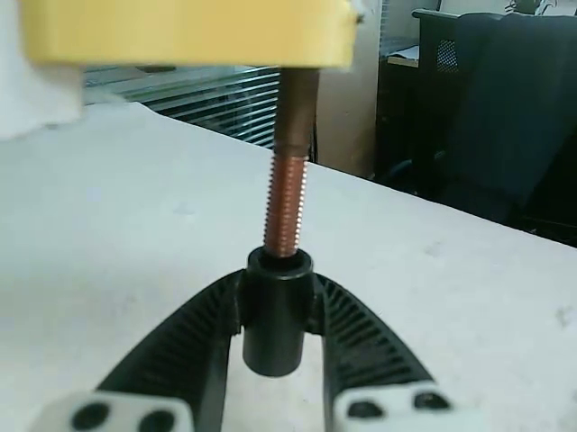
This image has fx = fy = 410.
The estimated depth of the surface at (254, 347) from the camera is 0.126 m.
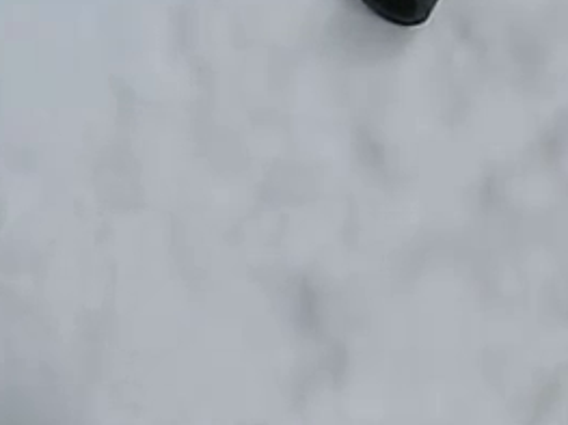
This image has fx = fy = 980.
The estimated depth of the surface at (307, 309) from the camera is 0.187 m.
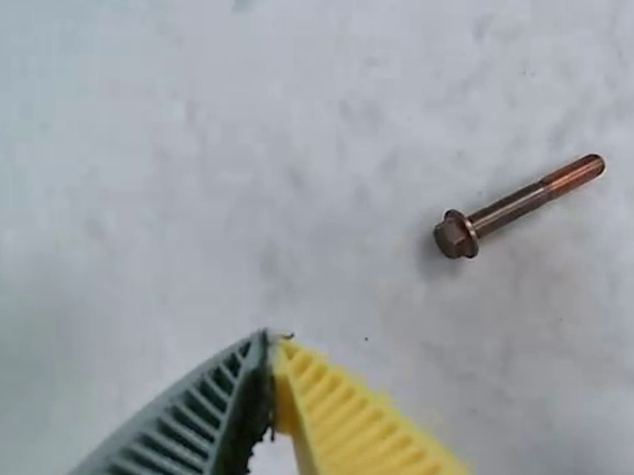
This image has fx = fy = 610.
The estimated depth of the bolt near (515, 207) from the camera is 0.222 m.
